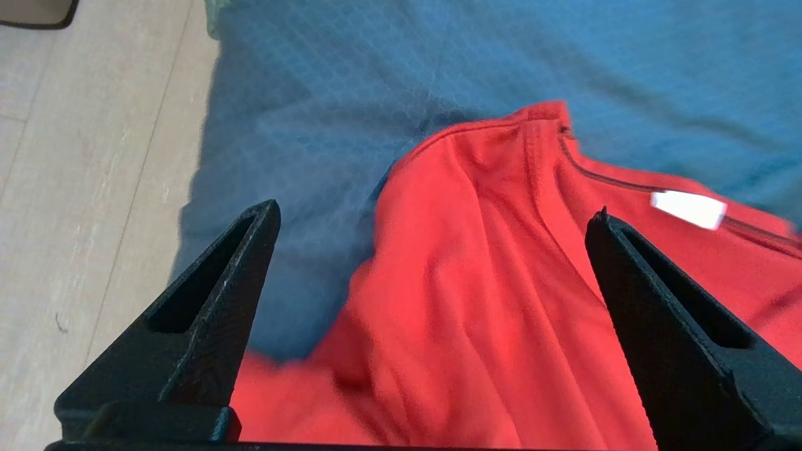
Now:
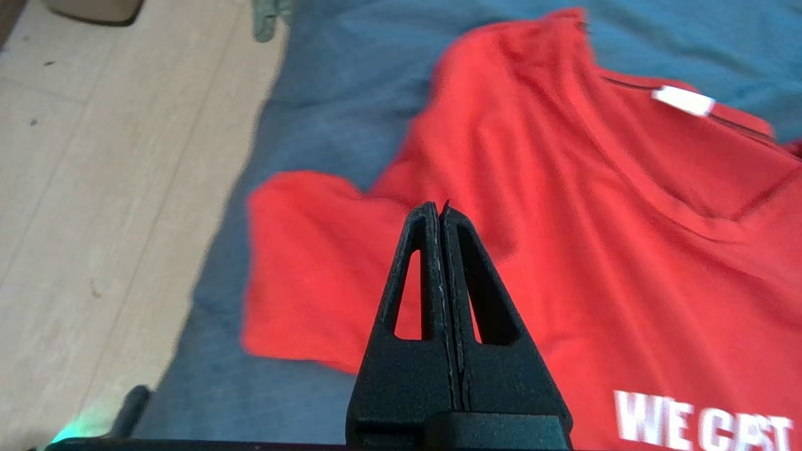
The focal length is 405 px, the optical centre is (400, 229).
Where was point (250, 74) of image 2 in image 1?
[208, 76]
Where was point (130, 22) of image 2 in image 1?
[66, 24]
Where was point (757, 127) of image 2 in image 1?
[774, 227]
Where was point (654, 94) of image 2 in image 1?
[654, 198]
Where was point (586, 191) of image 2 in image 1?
[570, 335]
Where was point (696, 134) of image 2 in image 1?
[702, 243]
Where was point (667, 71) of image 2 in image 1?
[668, 152]
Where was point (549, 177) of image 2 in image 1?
[525, 323]
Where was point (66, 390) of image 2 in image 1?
[41, 432]
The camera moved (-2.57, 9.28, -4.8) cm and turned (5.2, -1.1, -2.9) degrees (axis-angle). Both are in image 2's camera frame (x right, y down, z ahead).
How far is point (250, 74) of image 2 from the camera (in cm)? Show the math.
In image 1: (208, 76)
Lens distortion: small
Corrected for the turn = (208, 76) rotated by (-5.2, 1.1, 2.9) degrees = (230, 109)
Disparity in y = 109 - 74 = 35 px
Pixels from centre = 109 - 229 = -120 px
Depth = (focal length × move down - pixels from centre × move ahead) / disparity = (405 × 9.28 - (-120) × (-4.8)) / 35 = (3758.4 - 576) / 35 = 3182.4 / 35 = 90.9 cm
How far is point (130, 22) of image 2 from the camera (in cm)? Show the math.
In image 1: (66, 24)
Lens distortion: small
Corrected for the turn = (66, 24) rotated by (-5.2, 1.1, 2.9) degrees = (101, 56)
Disparity in y = 56 - 22 = 34 px
Pixels from centre = 56 - 229 = -173 px
Depth = (focal length × move down - pixels from centre × move ahead) / disparity = (405 × 9.28 - (-173) × (-4.8)) / 34 = (3758.4 - 830.4) / 34 = 2928 / 34 = 86.1 cm
